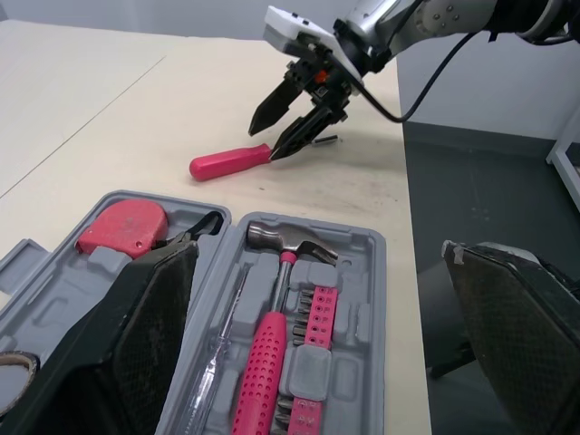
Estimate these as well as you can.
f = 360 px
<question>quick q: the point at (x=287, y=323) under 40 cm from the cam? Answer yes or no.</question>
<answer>Yes</answer>
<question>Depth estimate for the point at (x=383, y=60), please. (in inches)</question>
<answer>13.3 in</answer>
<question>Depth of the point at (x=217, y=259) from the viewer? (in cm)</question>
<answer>26.9 cm</answer>
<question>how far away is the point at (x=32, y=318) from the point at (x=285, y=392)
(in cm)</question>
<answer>18.3 cm</answer>
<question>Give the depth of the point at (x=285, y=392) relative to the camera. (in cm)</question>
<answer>20.4 cm</answer>
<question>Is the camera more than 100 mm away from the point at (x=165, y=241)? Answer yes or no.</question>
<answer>Yes</answer>
